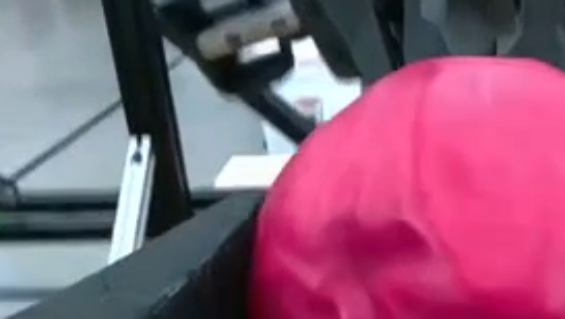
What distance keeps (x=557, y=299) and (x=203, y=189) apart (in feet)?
2.13

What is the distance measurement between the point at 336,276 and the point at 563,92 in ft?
0.13

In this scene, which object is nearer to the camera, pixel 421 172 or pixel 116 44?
pixel 421 172

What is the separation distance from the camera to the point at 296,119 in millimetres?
602

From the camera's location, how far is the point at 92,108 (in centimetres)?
373.2

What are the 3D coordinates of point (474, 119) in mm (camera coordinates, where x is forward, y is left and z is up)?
(81, -24, 5)

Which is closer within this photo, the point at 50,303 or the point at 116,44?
the point at 50,303

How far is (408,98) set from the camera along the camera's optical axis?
88mm

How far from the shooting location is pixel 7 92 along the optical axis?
4.17 m

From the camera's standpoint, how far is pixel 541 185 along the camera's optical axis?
7.6cm

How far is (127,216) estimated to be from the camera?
61.1cm

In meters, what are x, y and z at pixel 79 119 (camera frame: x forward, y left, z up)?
(3.617, 1.007, 0.216)

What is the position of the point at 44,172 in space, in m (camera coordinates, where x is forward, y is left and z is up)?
(3.024, 0.975, -0.046)

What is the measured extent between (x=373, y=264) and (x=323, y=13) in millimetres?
166

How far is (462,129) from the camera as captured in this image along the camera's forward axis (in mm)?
80

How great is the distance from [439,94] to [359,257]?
2.3 cm

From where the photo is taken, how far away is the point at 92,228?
69.1 centimetres

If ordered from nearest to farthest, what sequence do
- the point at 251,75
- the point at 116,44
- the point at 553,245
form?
the point at 553,245, the point at 251,75, the point at 116,44

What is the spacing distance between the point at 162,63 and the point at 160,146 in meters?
0.08

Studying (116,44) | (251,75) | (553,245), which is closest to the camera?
(553,245)

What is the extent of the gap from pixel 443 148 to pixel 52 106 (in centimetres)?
396.7

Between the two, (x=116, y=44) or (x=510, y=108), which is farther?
(x=116, y=44)

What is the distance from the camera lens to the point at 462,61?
9.2cm
